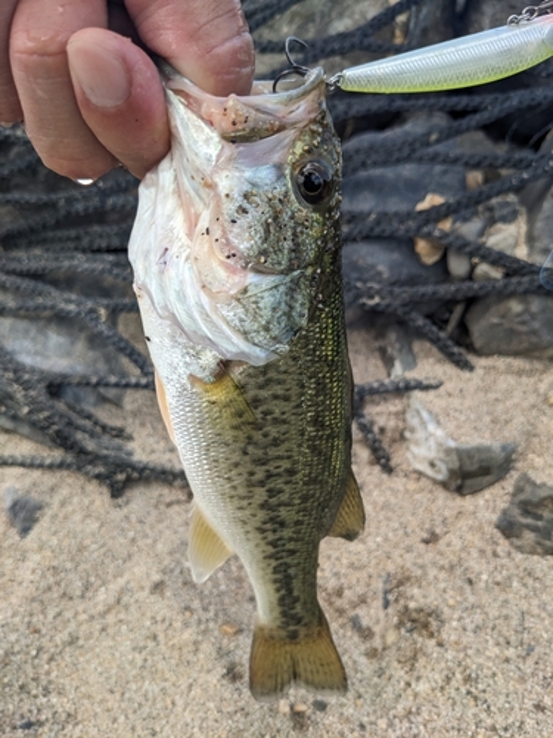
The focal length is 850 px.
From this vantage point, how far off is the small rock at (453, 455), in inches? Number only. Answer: 15.7
